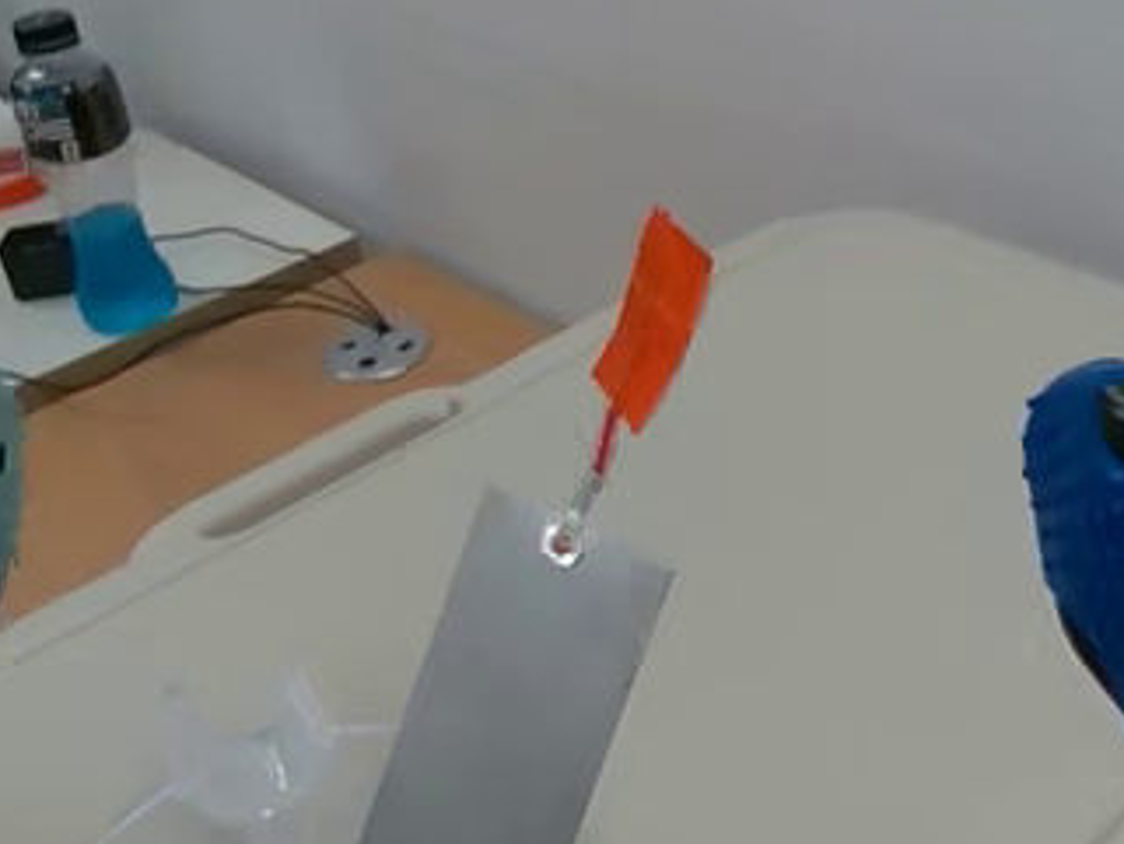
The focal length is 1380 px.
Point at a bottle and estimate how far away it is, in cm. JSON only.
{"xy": [64, 96], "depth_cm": 86.8}
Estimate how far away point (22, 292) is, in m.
1.000
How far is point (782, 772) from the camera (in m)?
0.351
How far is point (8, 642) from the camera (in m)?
0.400
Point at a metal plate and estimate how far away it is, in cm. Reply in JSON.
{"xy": [533, 663], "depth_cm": 23.5}
